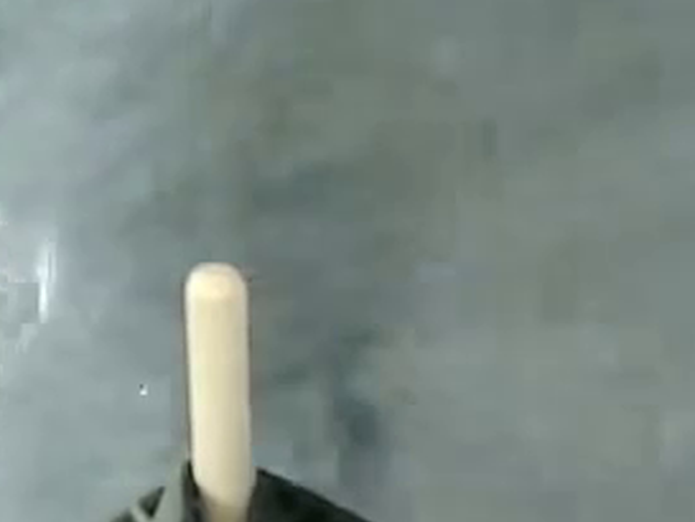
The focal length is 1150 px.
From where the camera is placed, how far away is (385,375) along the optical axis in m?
0.137

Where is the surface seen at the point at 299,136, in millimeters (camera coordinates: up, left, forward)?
(13, 5, 125)

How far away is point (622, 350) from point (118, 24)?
0.068m

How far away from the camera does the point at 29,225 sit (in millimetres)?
127

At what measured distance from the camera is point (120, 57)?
120mm

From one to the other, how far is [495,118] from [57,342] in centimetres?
5.6

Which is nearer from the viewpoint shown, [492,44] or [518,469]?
[492,44]

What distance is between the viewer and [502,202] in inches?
5.08

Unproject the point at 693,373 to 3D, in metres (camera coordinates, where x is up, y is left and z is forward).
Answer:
(-0.013, -0.041, 0.139)

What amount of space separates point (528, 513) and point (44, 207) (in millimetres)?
71

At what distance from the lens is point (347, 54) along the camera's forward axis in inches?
4.79

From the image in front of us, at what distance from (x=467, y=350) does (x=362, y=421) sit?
0.61 inches

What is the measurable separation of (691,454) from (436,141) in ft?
0.172

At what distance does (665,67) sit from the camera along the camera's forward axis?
12.4 centimetres

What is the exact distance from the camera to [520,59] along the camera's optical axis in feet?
0.403

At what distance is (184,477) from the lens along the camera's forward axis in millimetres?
124

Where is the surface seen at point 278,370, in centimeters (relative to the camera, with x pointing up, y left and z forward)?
(-1.3, 0.8, 13.6)

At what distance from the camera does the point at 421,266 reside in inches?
5.18

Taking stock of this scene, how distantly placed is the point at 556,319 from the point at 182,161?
47mm

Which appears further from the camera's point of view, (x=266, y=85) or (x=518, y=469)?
(x=518, y=469)
